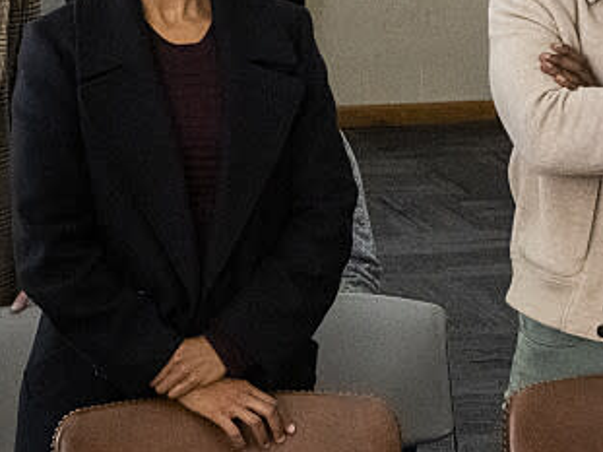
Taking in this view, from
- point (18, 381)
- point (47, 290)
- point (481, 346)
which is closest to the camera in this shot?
point (47, 290)

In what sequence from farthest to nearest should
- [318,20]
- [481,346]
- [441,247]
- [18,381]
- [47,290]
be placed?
[318,20] → [441,247] → [481,346] → [18,381] → [47,290]

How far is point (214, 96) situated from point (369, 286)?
2.36 metres

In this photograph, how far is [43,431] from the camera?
5.99 metres

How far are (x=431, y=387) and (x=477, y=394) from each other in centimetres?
363

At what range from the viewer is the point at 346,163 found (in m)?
6.05

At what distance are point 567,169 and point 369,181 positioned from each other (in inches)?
382

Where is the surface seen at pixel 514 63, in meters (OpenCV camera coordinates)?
(0.33, -0.25, 6.35)

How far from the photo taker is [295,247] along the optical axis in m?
5.85

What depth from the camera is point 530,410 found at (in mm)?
5435

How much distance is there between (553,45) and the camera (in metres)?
6.32

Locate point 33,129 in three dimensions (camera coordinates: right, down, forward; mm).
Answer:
(-379, -137, 5775)

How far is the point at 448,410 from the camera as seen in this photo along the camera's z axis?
719 cm

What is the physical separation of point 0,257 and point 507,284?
16.2 feet

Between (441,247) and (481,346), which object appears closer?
(481,346)

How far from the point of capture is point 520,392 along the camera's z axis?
215 inches

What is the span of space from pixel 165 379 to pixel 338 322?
159 cm

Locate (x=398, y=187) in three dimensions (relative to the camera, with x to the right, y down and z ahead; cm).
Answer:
(37, -15, 1571)

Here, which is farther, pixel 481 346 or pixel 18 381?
pixel 481 346

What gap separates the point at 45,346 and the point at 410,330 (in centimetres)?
125

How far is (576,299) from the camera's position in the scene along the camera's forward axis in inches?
244

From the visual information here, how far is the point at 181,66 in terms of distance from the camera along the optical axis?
5863mm
